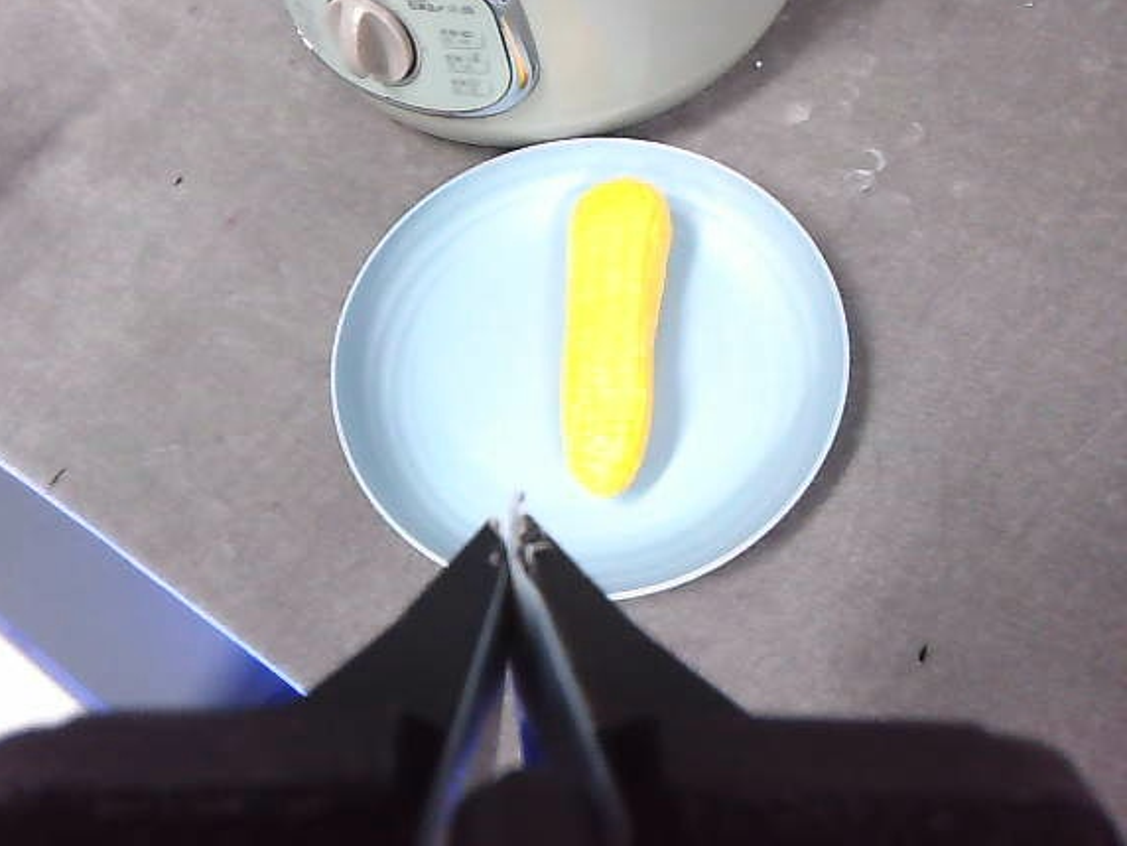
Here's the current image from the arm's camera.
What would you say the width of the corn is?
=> Maybe 1.3 inches.
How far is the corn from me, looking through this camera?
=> I'd say 13.6 inches.
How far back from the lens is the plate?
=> About 14.6 inches.
